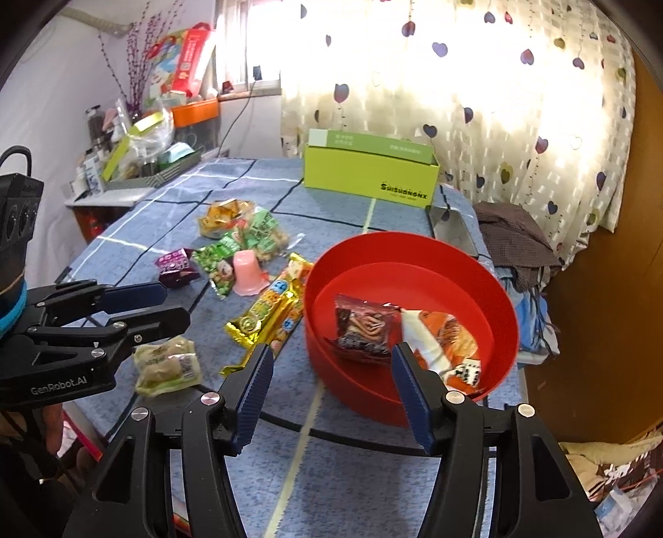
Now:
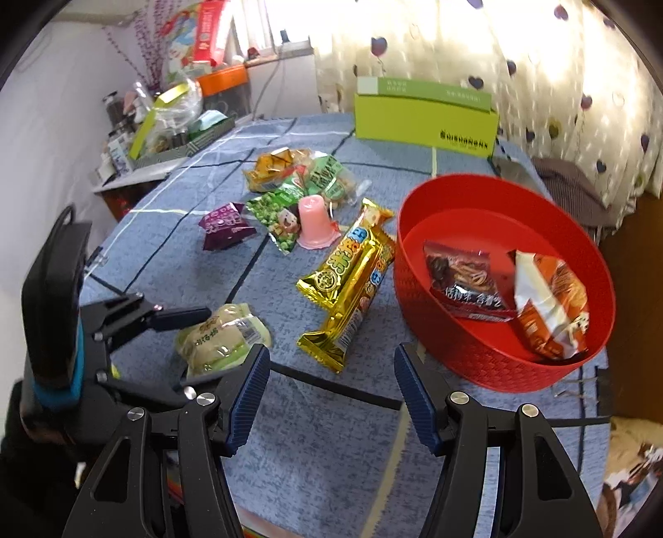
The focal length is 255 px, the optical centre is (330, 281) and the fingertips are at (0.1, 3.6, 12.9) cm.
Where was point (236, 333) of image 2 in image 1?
[177, 366]
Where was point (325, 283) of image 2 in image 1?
[247, 326]
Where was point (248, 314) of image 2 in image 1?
[191, 352]
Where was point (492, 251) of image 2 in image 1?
[401, 303]
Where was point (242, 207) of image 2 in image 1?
[191, 252]
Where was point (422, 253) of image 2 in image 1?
[333, 304]
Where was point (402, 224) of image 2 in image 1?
[313, 280]
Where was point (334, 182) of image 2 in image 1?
[268, 236]
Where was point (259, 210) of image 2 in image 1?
[202, 259]
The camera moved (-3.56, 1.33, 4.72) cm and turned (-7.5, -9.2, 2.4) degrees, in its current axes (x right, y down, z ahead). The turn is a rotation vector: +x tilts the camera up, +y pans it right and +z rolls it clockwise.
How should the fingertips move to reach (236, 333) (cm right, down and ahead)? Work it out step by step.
Match in image 1: (177, 366)
Lens distortion: too large to triangulate
Depth ≈ 17.5 cm
Right of the camera ≈ -6.9 cm
Down from the camera ≈ 3.8 cm
Offset = (right, down, depth) - fingertips = (-6.9, 3.8, 17.5) - (0.1, 3.6, 12.9) = (-7.0, 0.2, 4.6) cm
If I closed now, would that point be between the fingertips? no
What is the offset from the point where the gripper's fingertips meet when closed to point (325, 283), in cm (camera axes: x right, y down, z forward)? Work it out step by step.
Match in image 1: (247, 326)
Lens distortion: too large to triangulate
Depth ≈ 20.0 cm
Right of the camera = (x - centre x) · depth / focal length = (325 - 330) · 20.0 / 255 = -0.4 cm
Down from the camera = (y - centre y) · depth / focal length = (283 - 281) · 20.0 / 255 = 0.2 cm
Offset = (right, down, depth) - fingertips = (-0.4, 0.2, 20.0) - (0.1, 3.6, 12.9) = (-0.5, -3.4, 7.1) cm
If I closed now, would that point be between the fingertips? no
